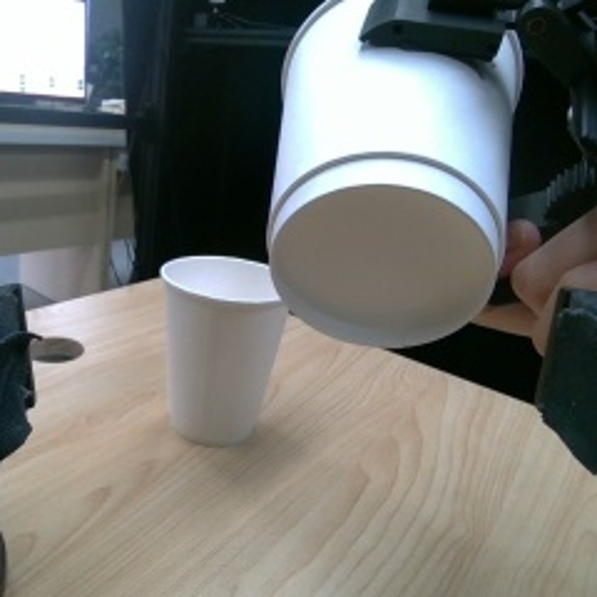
- When shrinking the frame from the right edge only, which survives the crop longest, the held cup at (386, 187) or the upright cup at (222, 347)?
A: the held cup B: the upright cup
- B
- If the camera fired its flash, would the upright cup at (222, 347) catch more of that light than the held cup at (386, 187)?
A: no B: yes
- A
- If the held cup at (386, 187) and the upright cup at (222, 347) swapped places, which one would move rightward in the picture, the upright cup at (222, 347) or the held cup at (386, 187)?
A: the upright cup B: the held cup
- A
